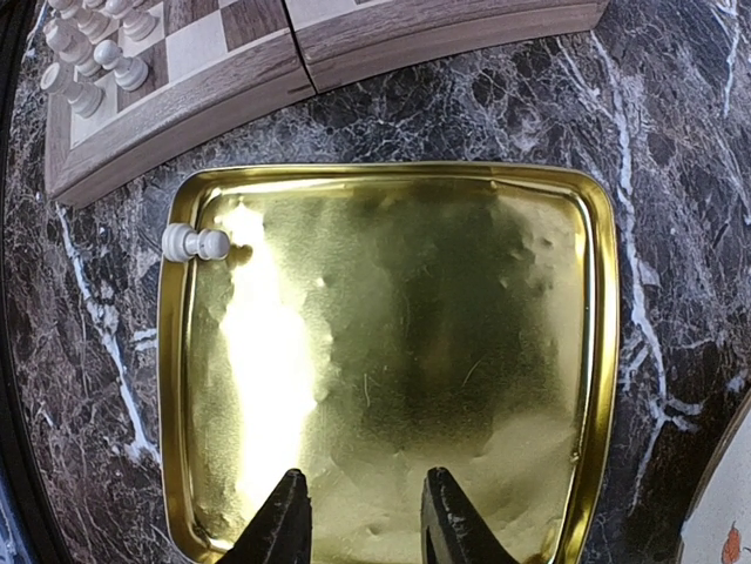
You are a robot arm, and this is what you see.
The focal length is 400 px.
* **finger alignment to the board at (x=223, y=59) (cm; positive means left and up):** (6.0, 10.9)
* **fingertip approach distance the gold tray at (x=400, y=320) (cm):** 6.5
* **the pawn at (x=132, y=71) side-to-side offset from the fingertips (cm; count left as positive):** 10.4
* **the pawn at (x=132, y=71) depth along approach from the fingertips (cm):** 10.5
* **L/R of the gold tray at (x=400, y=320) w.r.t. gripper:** right
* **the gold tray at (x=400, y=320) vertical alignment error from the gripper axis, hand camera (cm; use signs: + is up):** 1.1
